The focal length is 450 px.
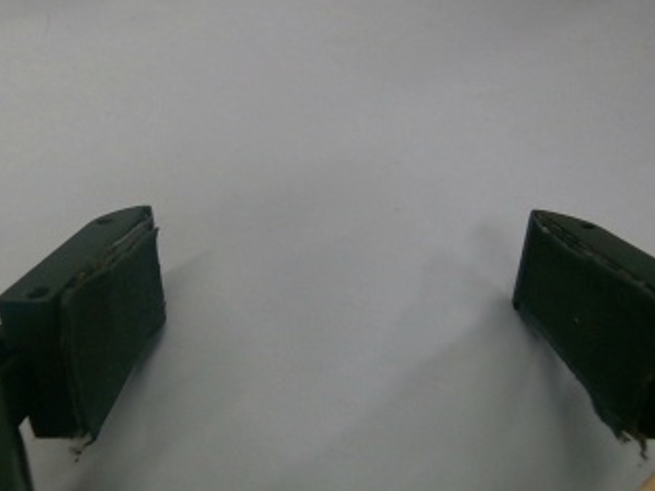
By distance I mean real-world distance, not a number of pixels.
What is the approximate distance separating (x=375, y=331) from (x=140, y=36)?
0.438 feet

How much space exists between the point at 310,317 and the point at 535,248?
48 mm

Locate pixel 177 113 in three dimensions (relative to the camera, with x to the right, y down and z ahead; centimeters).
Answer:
(-4.6, -4.0, 13.6)

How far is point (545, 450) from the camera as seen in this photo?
3.52 inches

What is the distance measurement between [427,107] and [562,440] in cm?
9.9

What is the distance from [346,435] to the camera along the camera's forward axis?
88 mm

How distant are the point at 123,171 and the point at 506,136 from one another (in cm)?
11.2

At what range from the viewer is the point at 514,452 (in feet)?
0.29

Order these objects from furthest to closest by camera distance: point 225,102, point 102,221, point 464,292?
point 225,102
point 464,292
point 102,221

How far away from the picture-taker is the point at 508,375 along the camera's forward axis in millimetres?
97

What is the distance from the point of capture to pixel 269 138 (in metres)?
0.13

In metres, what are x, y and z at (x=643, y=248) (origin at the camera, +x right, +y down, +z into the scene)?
(0.081, 0.001, 0.118)

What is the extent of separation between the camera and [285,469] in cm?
8.4

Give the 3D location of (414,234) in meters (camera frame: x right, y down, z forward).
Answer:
(0.022, -0.003, 0.116)

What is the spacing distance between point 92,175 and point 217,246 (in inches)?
1.70

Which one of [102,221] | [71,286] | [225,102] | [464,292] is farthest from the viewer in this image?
[225,102]

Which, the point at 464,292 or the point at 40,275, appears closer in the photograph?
the point at 40,275

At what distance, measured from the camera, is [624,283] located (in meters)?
0.07

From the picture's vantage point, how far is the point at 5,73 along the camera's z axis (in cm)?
14.2

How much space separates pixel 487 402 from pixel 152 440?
0.07 metres

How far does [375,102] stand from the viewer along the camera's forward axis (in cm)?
14.3

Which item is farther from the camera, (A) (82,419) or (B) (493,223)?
(B) (493,223)
